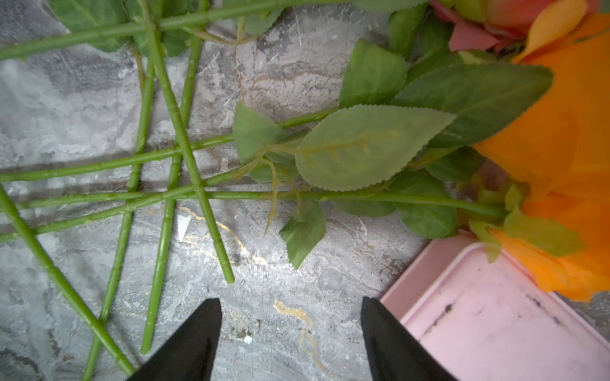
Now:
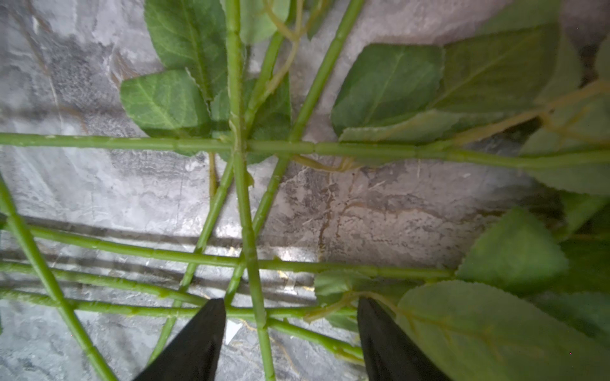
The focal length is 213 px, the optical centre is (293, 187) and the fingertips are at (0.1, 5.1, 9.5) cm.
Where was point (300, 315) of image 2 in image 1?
[229, 175]
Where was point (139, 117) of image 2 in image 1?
[66, 18]
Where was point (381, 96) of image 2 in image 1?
out of view
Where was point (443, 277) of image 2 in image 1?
[331, 112]
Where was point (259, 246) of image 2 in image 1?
[190, 131]
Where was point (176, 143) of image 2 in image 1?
[100, 31]
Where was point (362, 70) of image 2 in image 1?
out of view
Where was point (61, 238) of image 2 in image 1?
[14, 177]
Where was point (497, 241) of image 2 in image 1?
[357, 63]
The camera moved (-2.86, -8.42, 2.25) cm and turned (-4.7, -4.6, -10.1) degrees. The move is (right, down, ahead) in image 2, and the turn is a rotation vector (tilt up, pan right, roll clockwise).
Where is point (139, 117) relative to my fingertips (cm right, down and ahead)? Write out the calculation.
Same point in image 1: (66, 18)
Lens distortion: small
With the camera's turn undone = (66, 18) rotated by (4.7, 4.6, 10.1) degrees = (118, -35)
Parallax in y = -35 − 117 = -152 px
Pixels from centre = -35 − 187 = -222 px
Depth = (focal length × move down − pixels from centre × move ahead) ÷ parallax = (213 × (-8.42) − (-222) × 2.25) ÷ (-152) = (-1793.46 − (-499.5)) ÷ (-152) = -1293.96 ÷ (-152) = 8.5 cm
Right of the camera ≈ -6.1 cm
Down from the camera ≈ -2.6 cm
From the fingertips = (right, down, depth) − fingertips = (-6.1, -2.6, 8.5) − (0.1, 5.1, 9.5) = (-6.2, -7.7, -1.0) cm
Between the fingers? no
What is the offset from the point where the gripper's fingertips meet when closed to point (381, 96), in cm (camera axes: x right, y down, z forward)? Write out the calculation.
Same point in image 1: out of view, so can't triangulate
Estimated depth ≈ 8.0 cm
Right of the camera ≈ 3.3 cm
Down from the camera ≈ -3.2 cm
From the fingertips = (right, down, depth) − fingertips = (3.3, -3.2, 8.0) − (0.1, 5.1, 9.5) = (3.2, -8.3, -1.5) cm
Between the fingers? no
